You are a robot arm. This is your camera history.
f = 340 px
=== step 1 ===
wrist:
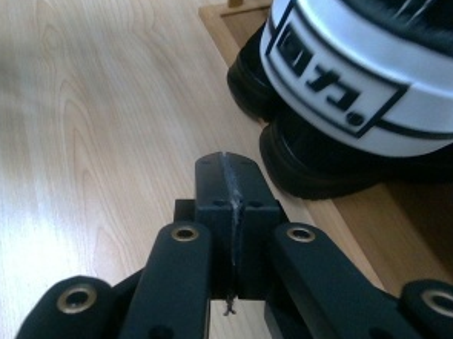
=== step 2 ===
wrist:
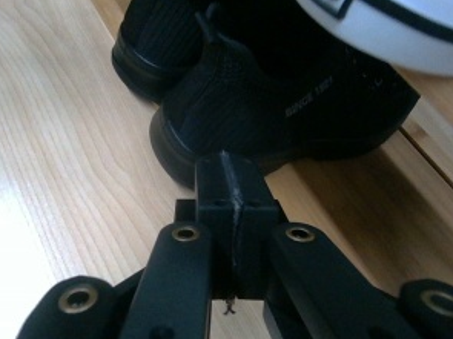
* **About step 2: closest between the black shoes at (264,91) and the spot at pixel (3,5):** black shoes at (264,91)
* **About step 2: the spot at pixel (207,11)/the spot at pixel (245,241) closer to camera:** spot at pixel (245,241)
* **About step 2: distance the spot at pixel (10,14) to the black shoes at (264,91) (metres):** 0.283
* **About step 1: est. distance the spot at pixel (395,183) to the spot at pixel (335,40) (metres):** 0.196
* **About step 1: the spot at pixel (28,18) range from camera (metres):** 0.387
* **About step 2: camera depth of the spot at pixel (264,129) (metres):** 0.223
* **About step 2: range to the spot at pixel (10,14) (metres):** 0.309
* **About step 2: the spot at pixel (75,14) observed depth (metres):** 0.329
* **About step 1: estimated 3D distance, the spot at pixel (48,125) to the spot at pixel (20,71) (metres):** 0.087
